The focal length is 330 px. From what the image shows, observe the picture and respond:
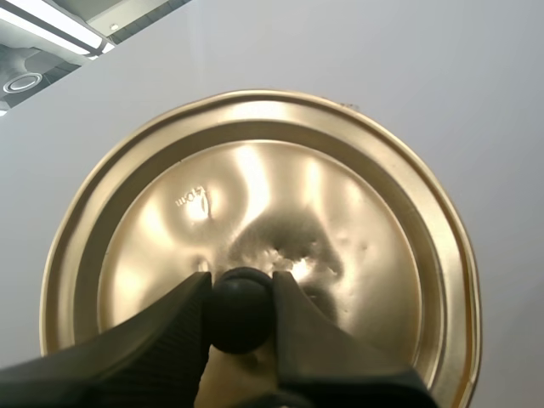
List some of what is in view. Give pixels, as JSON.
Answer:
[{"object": "golden metal lid", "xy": [339, 212]}]

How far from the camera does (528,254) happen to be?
1.039ft

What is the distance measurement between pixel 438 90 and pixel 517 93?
8.2cm

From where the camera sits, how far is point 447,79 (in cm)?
33.5

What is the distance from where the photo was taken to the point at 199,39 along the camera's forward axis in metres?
0.336

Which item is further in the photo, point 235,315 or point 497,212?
point 497,212

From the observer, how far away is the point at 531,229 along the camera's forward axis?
31.8cm

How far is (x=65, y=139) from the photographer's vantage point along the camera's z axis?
1.101ft

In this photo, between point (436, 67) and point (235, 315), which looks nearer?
point (235, 315)

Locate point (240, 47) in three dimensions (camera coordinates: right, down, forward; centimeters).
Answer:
(-3.6, -15.3, 33.3)

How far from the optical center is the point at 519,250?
0.317m

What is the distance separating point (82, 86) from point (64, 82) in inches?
0.82

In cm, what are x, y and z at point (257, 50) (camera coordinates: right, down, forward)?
(-1.9, -15.0, 33.3)

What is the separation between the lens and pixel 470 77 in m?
0.337

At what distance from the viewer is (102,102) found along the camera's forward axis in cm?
33.6

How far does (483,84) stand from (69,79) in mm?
428

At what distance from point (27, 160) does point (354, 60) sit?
34.7cm

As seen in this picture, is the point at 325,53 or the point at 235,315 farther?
the point at 325,53
